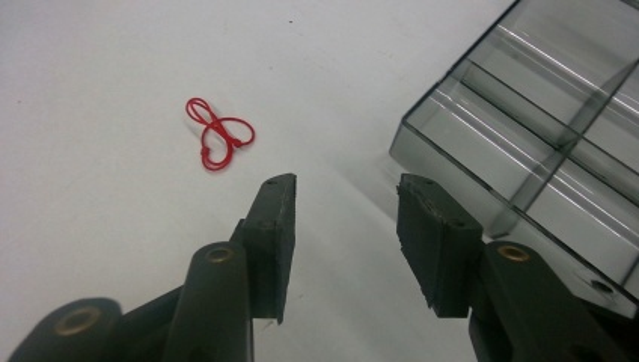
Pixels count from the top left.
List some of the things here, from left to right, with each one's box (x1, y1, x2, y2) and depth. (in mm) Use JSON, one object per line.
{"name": "red string loop", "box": [185, 98, 255, 170], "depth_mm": 183}
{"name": "clear plastic organizer box", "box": [390, 0, 639, 317], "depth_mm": 174}

